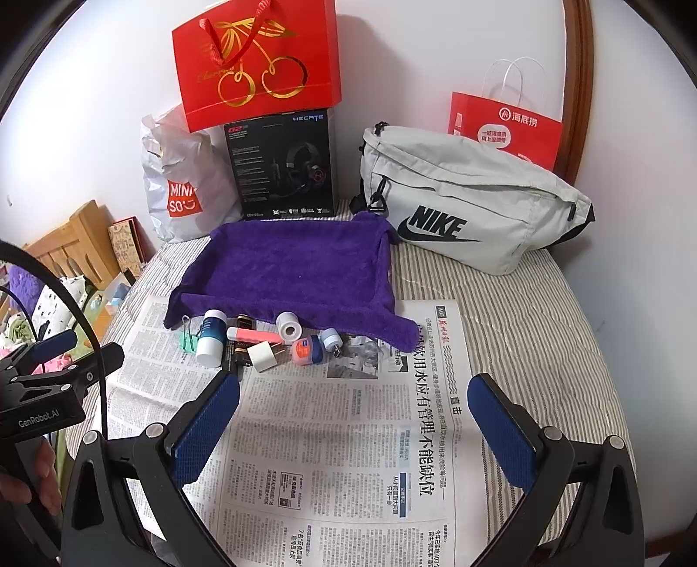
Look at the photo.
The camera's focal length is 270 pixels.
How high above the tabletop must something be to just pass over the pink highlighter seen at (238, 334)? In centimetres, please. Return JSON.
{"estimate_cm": 2.9}
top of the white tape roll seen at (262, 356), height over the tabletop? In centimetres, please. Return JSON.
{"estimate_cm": 2.4}
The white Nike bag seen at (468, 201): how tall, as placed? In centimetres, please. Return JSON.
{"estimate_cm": 18.9}
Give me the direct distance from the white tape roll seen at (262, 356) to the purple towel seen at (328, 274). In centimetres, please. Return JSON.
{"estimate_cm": 17.7}
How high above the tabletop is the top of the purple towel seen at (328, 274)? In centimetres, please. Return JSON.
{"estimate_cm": 4.0}
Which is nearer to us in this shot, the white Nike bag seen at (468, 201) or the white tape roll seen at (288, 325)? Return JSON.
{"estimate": "white tape roll"}
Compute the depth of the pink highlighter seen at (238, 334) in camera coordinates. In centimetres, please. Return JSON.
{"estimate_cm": 32.1}
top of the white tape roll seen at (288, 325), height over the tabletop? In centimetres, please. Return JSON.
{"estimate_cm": 3.7}
